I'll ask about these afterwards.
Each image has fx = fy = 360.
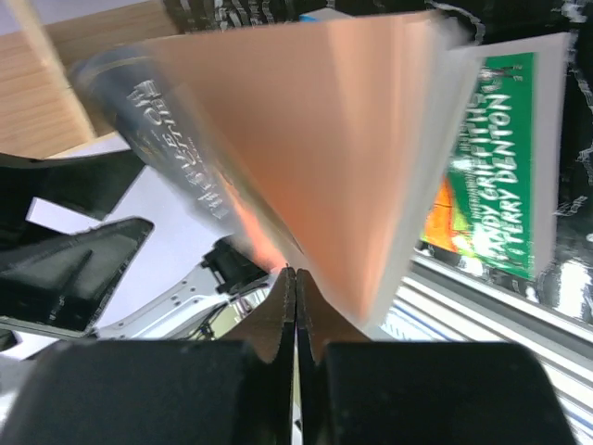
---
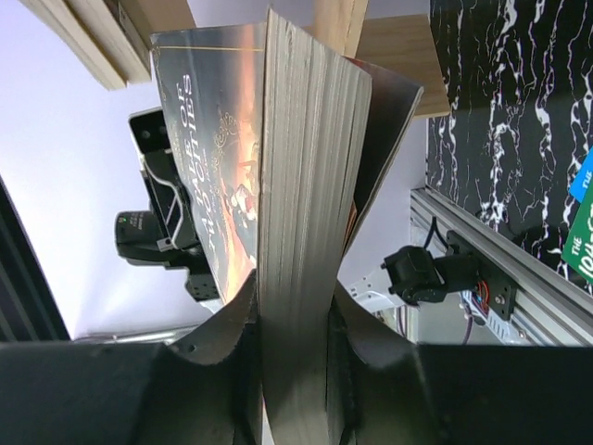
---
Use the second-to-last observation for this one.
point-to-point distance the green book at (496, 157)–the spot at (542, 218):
0.042 meters
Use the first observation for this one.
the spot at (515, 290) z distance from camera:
0.285 meters
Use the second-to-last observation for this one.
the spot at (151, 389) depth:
0.032 meters
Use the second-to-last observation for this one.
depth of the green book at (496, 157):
0.188 meters
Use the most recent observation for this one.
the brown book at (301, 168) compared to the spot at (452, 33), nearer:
the brown book at (301, 168)
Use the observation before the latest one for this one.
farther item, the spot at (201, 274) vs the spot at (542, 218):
the spot at (201, 274)
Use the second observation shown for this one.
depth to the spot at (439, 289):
0.566 meters
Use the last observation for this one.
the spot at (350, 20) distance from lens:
0.373 meters
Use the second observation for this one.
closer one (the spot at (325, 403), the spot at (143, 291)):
the spot at (325, 403)
